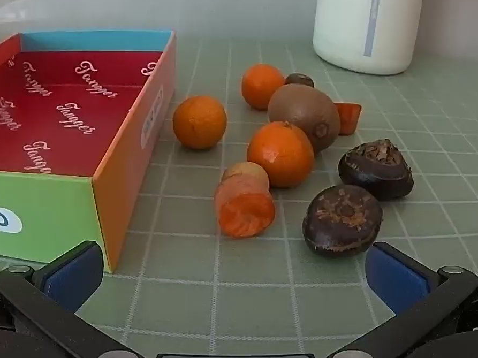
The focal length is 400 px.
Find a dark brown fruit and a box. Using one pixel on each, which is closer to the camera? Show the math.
Dark brown fruit: at (341, 222), depth ≈ 19.2 cm
Box: at (23, 157), depth ≈ 25.9 cm
Compare the depths: 19.2 < 25.9
Answer: dark brown fruit
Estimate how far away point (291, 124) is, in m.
0.249
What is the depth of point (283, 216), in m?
0.228
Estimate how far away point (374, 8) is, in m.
0.396
